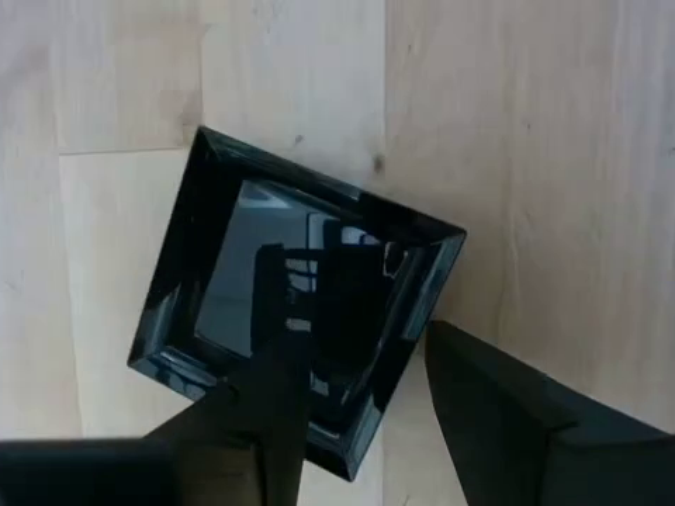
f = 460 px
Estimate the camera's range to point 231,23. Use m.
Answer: 0.110 meters
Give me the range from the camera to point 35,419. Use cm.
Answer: 13.9 centimeters
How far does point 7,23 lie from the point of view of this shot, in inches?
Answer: 4.9 inches
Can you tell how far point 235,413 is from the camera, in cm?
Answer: 6.3 centimeters
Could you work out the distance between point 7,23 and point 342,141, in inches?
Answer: 4.0 inches
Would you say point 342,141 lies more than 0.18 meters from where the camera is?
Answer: No
